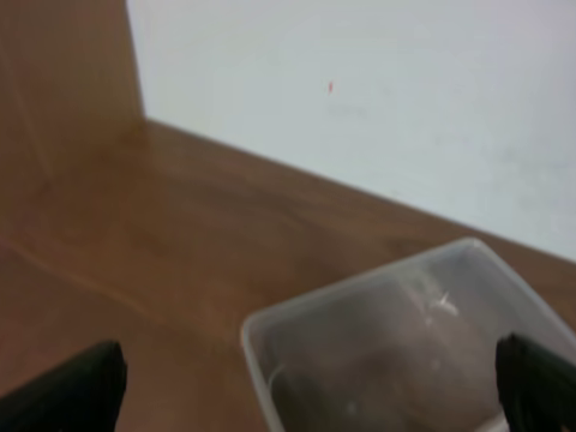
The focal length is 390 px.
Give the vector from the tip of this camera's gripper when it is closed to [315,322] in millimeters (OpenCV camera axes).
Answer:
(27, 100, 396)

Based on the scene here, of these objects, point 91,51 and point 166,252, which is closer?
point 166,252

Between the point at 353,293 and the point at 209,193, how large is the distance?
0.312m

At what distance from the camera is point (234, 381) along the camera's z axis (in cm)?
43.4

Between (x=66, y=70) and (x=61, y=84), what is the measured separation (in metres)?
0.022

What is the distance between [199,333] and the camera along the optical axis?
47.3 cm

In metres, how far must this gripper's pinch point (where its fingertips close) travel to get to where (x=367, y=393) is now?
0.383

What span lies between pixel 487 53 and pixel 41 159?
63.6 centimetres

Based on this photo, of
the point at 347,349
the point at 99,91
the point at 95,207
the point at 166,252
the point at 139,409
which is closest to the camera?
the point at 139,409

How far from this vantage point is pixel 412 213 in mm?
642

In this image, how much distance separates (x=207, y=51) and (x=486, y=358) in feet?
1.950

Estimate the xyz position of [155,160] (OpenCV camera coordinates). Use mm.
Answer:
(-225, -95, 689)

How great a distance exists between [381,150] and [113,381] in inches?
22.40

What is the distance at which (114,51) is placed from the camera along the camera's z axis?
65.0 cm

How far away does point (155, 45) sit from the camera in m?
0.651

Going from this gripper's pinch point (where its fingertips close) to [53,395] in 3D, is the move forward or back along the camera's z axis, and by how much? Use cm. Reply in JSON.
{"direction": "back", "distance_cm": 2.2}

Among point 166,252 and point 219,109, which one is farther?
point 219,109

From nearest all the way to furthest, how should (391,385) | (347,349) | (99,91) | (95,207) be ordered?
1. (391,385)
2. (347,349)
3. (95,207)
4. (99,91)

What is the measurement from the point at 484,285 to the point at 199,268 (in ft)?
1.223

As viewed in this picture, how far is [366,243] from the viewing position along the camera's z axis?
0.590 metres

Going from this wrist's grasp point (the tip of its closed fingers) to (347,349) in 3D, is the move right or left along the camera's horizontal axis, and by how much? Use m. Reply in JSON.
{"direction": "right", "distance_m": 0.065}

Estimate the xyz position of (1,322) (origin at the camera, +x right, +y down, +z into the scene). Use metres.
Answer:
(-0.324, 0.121, 0.470)

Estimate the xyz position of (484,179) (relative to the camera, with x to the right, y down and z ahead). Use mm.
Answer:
(301, -56, 571)

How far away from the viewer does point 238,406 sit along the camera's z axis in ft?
1.365

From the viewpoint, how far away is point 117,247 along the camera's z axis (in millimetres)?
554

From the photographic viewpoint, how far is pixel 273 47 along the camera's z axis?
571 mm

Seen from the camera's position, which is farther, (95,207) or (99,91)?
(99,91)
